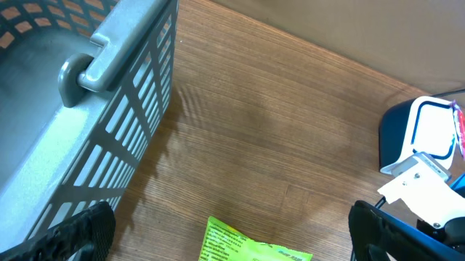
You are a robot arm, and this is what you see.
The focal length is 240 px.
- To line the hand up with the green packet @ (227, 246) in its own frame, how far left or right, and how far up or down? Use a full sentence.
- The alignment correction needed for the green packet @ (227, 246) in the end effector's frame is 0.007 m to the left and 0.201 m down.
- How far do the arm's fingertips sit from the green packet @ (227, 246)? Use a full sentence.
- From the fingertips, the distance to the green packet @ (227, 246) comes to 0.246 m.
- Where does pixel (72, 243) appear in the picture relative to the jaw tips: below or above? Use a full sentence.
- In the picture, pixel (72, 243) is below the jaw tips.
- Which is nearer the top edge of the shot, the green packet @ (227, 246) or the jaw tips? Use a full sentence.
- The jaw tips are nearer the top of the shot than the green packet @ (227, 246).
